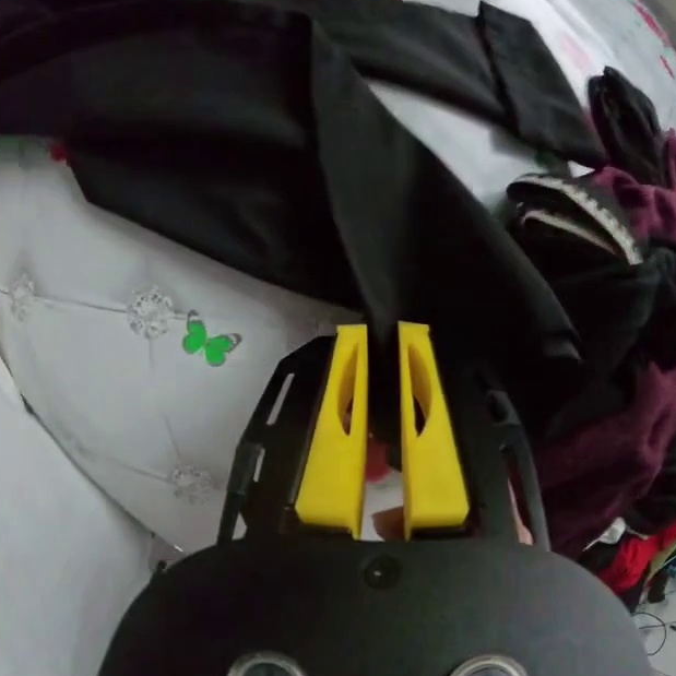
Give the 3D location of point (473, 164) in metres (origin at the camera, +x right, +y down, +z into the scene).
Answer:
(0.131, -0.173, 0.256)

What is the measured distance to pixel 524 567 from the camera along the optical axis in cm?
3.9

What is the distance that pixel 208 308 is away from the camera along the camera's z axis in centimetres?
21.4

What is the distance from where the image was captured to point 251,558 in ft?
0.160

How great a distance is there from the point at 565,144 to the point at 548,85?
92 millimetres

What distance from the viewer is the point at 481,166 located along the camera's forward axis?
0.257 metres

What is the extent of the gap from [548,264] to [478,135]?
16.1 centimetres

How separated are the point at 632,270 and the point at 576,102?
0.950 feet

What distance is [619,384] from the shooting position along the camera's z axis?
0.226m

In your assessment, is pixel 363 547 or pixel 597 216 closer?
pixel 363 547

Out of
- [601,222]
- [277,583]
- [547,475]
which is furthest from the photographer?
[547,475]

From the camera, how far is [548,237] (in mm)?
202

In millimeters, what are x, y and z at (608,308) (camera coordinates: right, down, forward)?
(210, -23, 178)

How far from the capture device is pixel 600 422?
0.750ft

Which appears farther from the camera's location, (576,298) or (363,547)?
(576,298)

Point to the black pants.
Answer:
[227, 117]

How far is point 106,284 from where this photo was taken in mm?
200

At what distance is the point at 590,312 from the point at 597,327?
1.4cm
